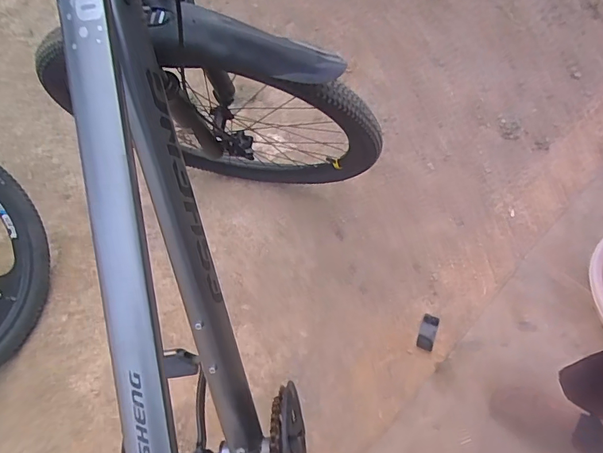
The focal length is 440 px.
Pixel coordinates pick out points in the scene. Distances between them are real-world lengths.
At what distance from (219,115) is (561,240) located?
846 mm

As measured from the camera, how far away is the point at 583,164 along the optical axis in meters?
1.16

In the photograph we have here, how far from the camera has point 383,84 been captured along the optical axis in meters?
1.31

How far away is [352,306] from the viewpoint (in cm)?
101.2

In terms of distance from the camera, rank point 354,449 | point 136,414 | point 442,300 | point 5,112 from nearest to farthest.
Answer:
point 136,414
point 354,449
point 442,300
point 5,112

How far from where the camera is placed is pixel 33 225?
1005mm

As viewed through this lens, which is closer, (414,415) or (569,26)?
(414,415)

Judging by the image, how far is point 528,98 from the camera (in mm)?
1257

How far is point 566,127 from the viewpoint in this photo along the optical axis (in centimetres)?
121.5

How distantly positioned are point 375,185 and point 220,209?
407mm

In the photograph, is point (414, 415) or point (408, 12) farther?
point (408, 12)

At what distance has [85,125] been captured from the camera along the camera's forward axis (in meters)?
0.35

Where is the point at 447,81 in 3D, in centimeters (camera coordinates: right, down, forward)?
(42.9, -42.7, 130.2)

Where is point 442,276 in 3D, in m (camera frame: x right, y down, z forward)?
(0.332, 0.117, 1.042)

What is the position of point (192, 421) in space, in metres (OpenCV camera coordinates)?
(-0.226, 0.403, 0.914)

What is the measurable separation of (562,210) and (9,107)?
157.8cm

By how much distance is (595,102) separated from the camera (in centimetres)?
124.1

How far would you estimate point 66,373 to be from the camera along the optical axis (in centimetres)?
93.8

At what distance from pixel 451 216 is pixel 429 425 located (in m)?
0.49

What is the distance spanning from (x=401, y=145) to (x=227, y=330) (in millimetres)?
830

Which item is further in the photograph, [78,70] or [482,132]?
[482,132]

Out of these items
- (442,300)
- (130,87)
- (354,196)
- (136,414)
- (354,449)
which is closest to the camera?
(136,414)

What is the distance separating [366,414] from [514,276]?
460 millimetres
